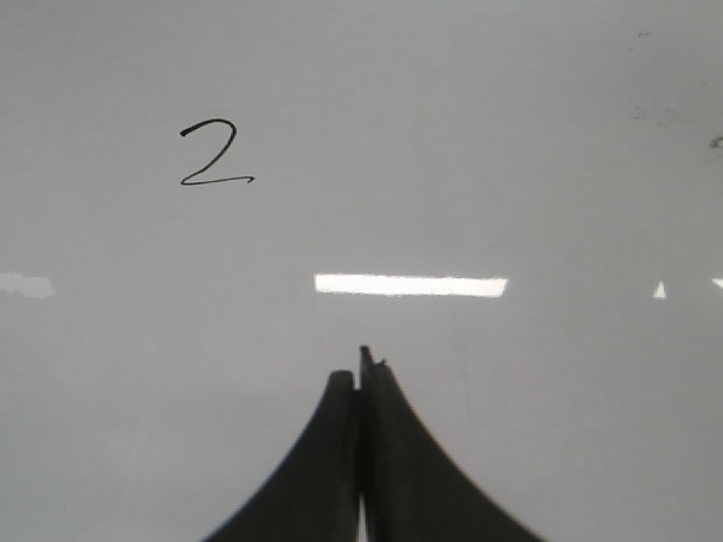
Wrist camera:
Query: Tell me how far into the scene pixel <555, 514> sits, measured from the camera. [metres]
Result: Approx. 0.358 metres
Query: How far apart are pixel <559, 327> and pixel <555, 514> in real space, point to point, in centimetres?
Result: Approx. 11.1 centimetres
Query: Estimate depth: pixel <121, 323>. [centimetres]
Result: Approx. 37.1 centimetres
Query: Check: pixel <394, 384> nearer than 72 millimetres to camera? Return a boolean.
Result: False
